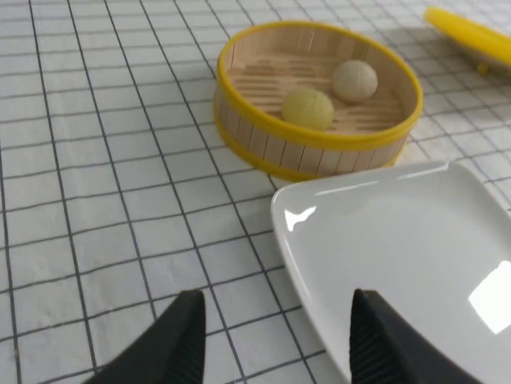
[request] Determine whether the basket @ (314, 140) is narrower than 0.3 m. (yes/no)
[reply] yes
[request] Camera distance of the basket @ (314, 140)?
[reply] Around 17.6 in.
